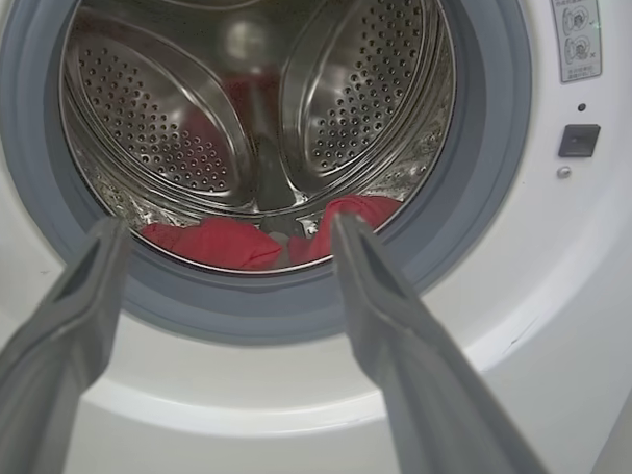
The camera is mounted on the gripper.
(1) depth check: the surface at x=558, y=73 vs the surface at x=266, y=303, which is farther
Solution: the surface at x=266, y=303
(2) What distance is the surface at x=580, y=116 from the camera at?
Solution: 0.353 m
(3) What's the range from the camera to the surface at x=14, y=115?
Solution: 0.299 m
(4) Tell me how far into the scene the surface at x=190, y=447 sits, measured from the camera.
Solution: 0.443 m
(5) Between the surface at x=14, y=115 and the surface at x=526, y=371, what's the distance?
Solution: 0.422 m
(6) I want to know how far the surface at x=196, y=305 is from the camera.
Solution: 0.403 m
